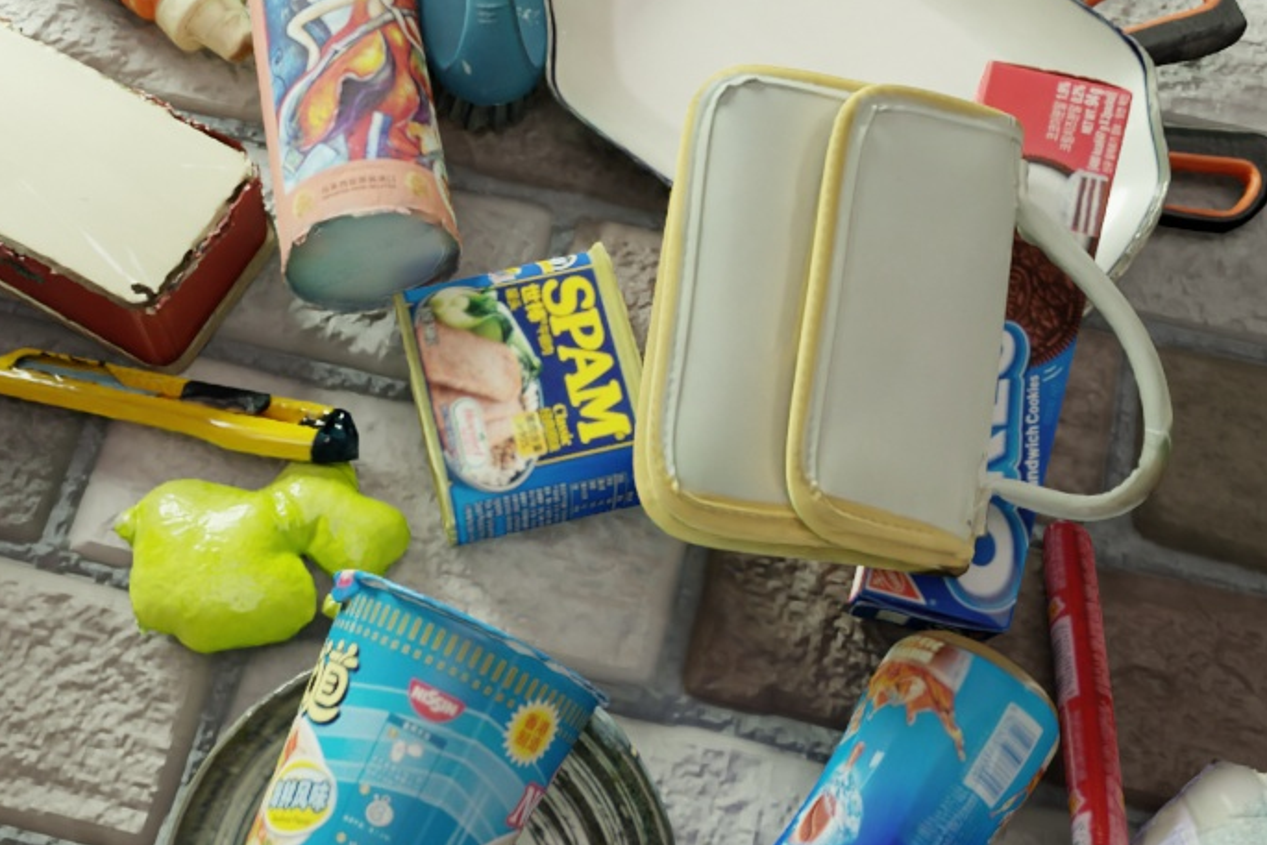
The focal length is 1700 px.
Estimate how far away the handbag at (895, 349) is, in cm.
57.4
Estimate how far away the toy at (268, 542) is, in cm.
62.6
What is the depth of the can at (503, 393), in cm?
64.2
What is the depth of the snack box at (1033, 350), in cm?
62.5
